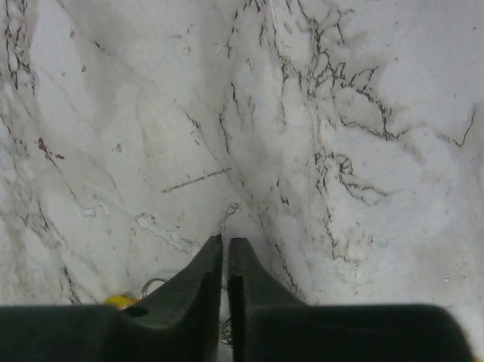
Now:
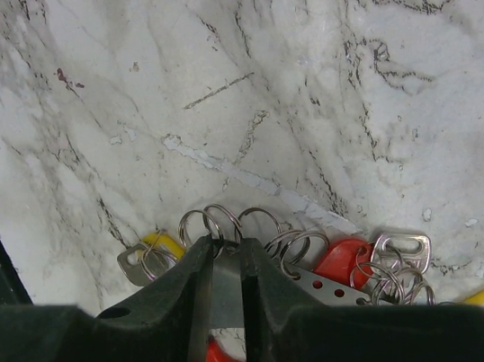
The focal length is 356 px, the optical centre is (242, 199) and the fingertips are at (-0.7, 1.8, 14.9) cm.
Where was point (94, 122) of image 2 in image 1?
[69, 193]
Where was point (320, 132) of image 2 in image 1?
[287, 228]
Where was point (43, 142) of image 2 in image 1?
[12, 205]
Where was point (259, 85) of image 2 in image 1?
[235, 180]
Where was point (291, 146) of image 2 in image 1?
[259, 238]
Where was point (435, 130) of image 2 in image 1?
[387, 238]
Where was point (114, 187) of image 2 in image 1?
[81, 257]
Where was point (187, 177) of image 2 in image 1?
[157, 256]
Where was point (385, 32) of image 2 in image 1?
[350, 150]
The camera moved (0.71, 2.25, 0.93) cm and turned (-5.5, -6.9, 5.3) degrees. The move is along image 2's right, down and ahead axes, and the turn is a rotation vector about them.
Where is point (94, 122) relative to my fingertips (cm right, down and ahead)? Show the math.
In image 1: (69, 193)
Lens distortion: small
Without the rotation = (69, 193) rotated by (5.5, 6.9, -5.3) degrees = (117, 173)
Shift in y = 173 - 122 = 51 px
Pixels from centre = 173 - 199 = -26 px
Depth = (focal length × move down - pixels from centre × move ahead) / shift = (356 × 2.25 - (-26) × 0.93) / 51 = (801 - (-24.18)) / 51 = 825.18 / 51 = 16.2 cm
Right of the camera = (x - centre x) × depth / focal length = (94 - 242) × 16.2 / 356 = -6.7 cm
Down from the camera = (y - centre y) × depth / focal length = (122 - 199) × 16.2 / 356 = -3.5 cm
From the fingertips = (right, down, depth) - fingertips = (-6.7, -3.5, 16.2) - (-0.7, 1.8, 14.9) = (-6.0, -5.3, 1.3) cm
Between the fingers? no
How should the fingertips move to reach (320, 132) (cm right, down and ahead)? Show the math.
In image 1: (287, 228)
Lens distortion: small
Without the rotation = (287, 228) rotated by (5.5, 6.9, -5.3) degrees = (332, 188)
Shift in y = 188 - 132 = 56 px
Pixels from centre = 188 - 199 = -11 px
Depth = (focal length × move down - pixels from centre × move ahead) / shift = (356 × 2.25 - (-11) × 0.93) / 56 = (801 - (-10.23)) / 56 = 811.23 / 56 = 14.5 cm
Right of the camera = (x - centre x) × depth / focal length = (320 - 242) × 14.5 / 356 = 3.2 cm
Down from the camera = (y - centre y) × depth / focal length = (132 - 199) × 14.5 / 356 = -2.7 cm
From the fingertips = (right, down, depth) - fingertips = (3.2, -2.7, 14.5) - (-0.7, 1.8, 14.9) = (3.9, -4.5, -0.4) cm
Between the fingers? no
